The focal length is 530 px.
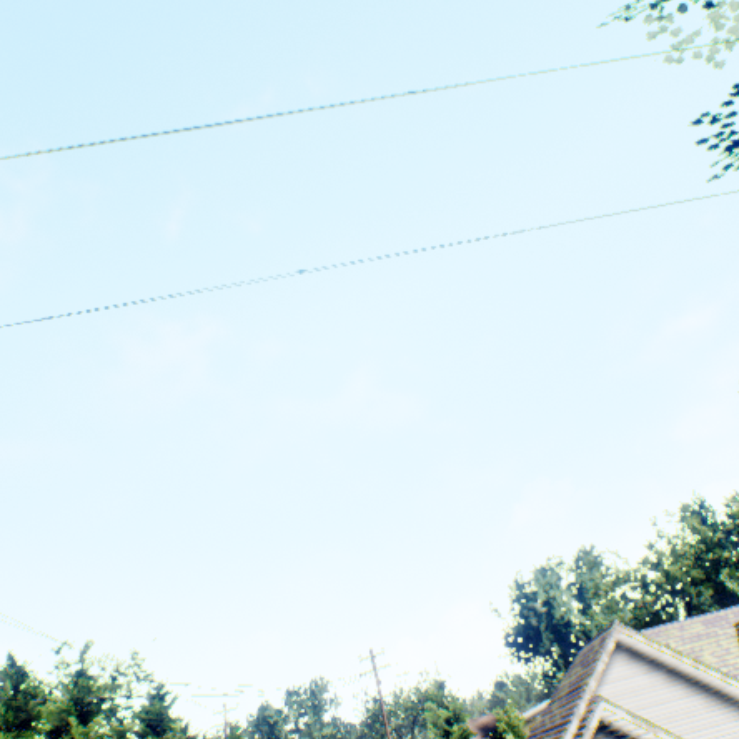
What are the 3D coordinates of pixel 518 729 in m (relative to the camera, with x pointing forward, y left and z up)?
(46.48, -12.12, -29.68)

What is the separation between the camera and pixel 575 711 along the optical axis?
903 inches

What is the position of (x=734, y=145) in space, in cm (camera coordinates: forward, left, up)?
(670, -451, 282)

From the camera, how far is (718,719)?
2314 cm

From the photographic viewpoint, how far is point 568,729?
22.6m

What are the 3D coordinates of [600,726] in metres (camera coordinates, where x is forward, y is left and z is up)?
(22.08, -8.92, -13.88)

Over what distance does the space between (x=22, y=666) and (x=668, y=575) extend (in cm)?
7604

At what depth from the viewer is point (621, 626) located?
24834mm

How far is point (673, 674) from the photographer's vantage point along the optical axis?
24.1 metres

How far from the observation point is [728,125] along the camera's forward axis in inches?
256

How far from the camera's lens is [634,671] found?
79.4 feet

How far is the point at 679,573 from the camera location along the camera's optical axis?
2845 inches

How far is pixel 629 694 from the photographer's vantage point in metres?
23.7
